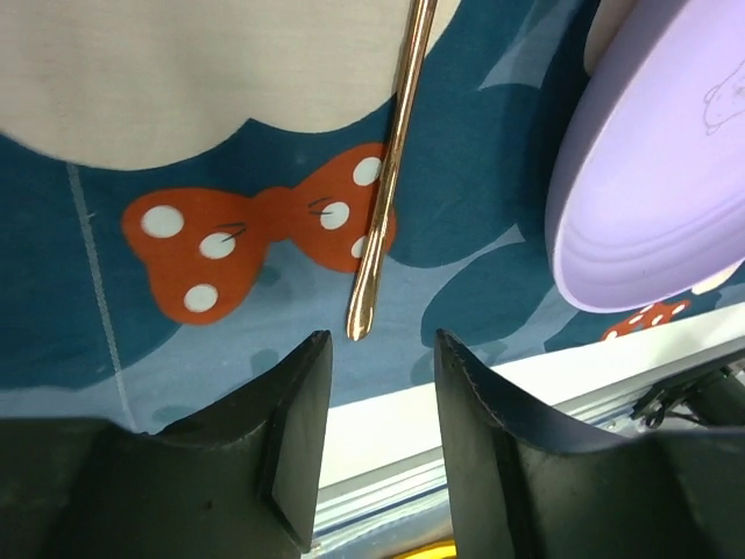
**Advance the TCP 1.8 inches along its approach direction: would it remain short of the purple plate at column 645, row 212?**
Yes.

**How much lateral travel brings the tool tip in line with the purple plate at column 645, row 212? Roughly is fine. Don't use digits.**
Right: five inches.

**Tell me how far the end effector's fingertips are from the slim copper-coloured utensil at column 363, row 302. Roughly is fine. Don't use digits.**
One inch.

